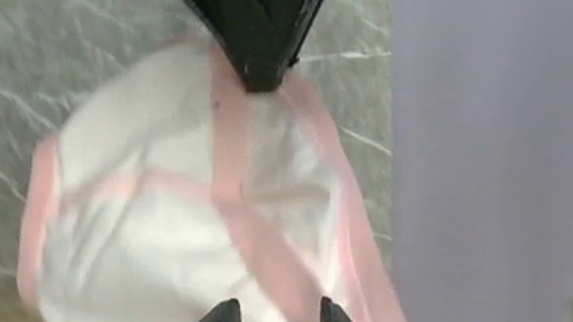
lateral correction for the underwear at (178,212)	left
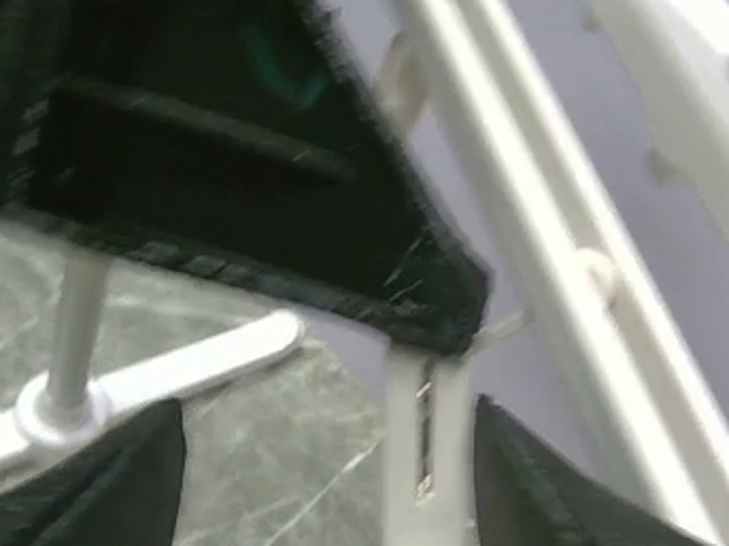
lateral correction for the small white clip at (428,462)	right
